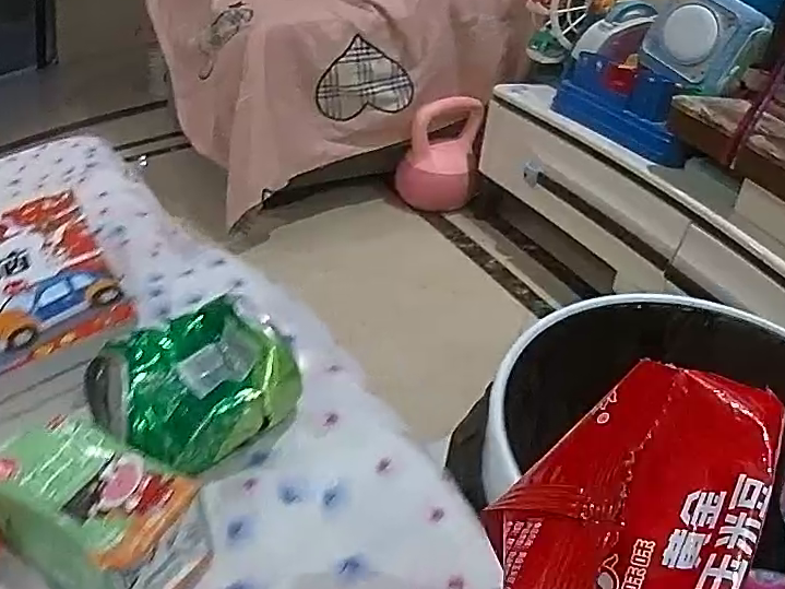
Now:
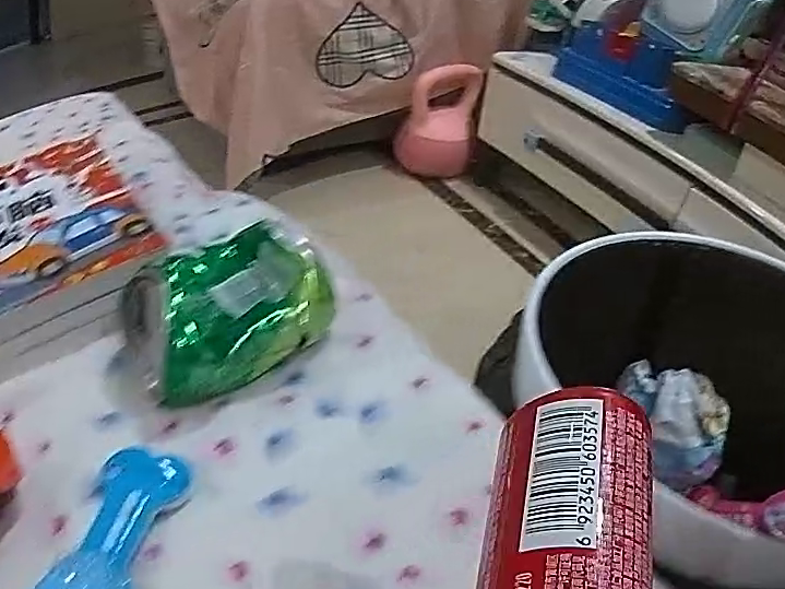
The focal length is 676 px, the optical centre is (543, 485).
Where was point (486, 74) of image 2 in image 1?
[486, 107]
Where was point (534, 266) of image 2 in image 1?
[531, 305]
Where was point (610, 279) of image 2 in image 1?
[588, 345]
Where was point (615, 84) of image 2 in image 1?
[614, 118]
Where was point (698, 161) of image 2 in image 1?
[697, 197]
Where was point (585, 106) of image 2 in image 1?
[584, 140]
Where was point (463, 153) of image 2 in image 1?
[463, 186]
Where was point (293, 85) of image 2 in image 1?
[291, 119]
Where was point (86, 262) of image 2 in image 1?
[56, 333]
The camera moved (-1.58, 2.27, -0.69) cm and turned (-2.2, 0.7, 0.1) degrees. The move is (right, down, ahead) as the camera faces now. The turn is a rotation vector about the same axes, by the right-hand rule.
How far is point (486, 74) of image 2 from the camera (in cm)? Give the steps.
Same point in image 1: (486, 107)
Lens distortion: too large to triangulate
Estimated depth ≈ 125.6 cm
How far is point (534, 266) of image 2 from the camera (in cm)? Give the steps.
Same point in image 1: (531, 305)
Lens distortion: too large to triangulate
Estimated depth ≈ 122.3 cm
